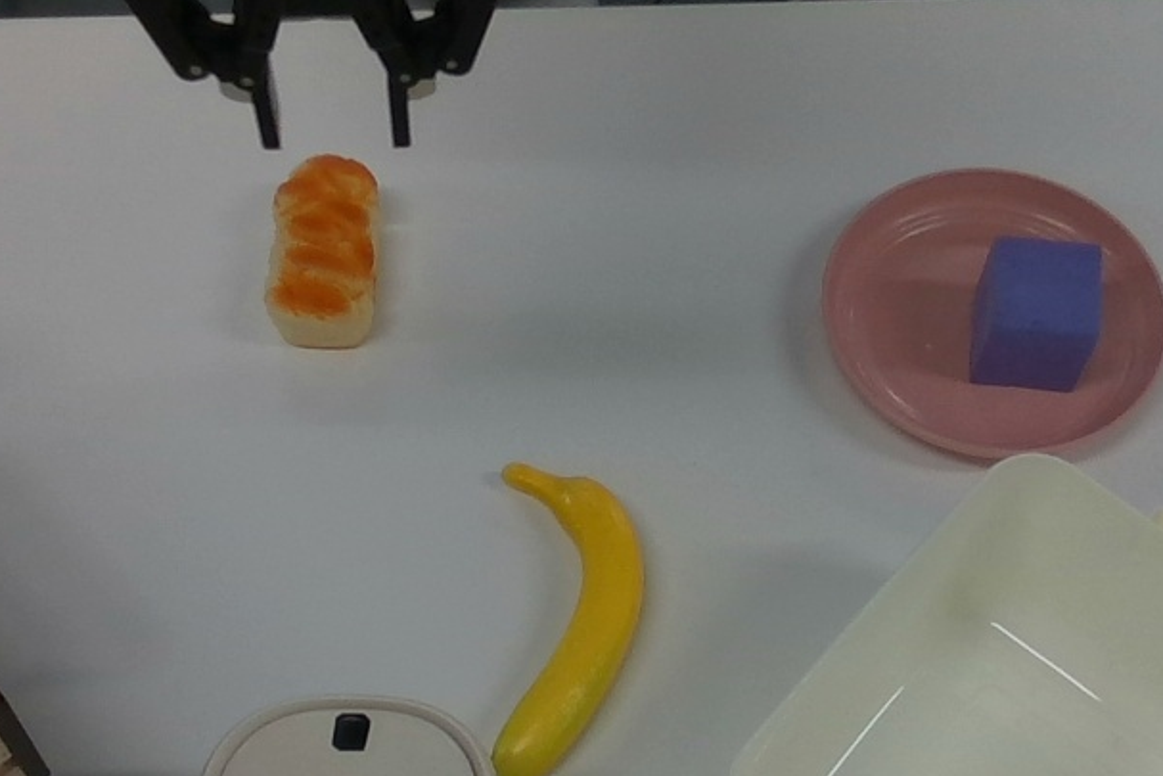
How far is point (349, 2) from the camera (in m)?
0.604
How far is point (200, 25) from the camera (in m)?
0.640
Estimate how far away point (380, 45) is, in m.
0.627
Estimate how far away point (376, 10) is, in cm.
61.0
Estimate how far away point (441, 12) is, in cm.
64.8
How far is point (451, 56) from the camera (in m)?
0.642
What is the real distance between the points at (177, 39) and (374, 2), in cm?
7.6
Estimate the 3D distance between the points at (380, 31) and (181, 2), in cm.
7.3
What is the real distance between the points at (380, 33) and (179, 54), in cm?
7.6
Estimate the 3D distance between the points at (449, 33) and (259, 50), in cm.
7.0
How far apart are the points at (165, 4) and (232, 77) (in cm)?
4.3
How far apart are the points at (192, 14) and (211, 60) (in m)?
0.018
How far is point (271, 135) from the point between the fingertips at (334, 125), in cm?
2.8
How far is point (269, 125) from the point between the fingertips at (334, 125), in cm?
2.8
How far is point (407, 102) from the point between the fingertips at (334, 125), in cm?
3.8
